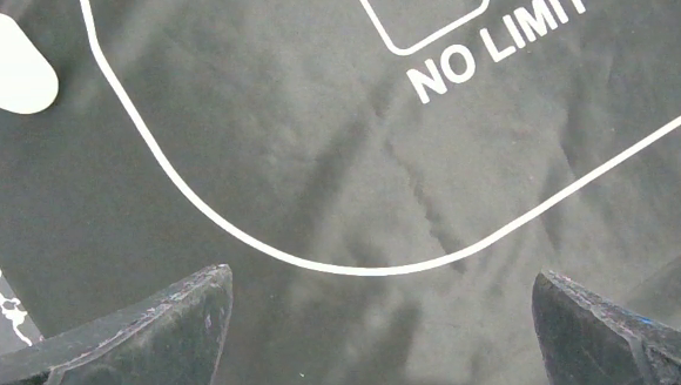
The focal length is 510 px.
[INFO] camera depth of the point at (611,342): 3.7 inches
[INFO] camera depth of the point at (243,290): 12.0 inches
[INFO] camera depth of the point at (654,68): 12.4 inches
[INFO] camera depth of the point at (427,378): 11.9 inches
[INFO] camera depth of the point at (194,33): 12.3 inches
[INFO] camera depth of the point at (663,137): 12.4 inches
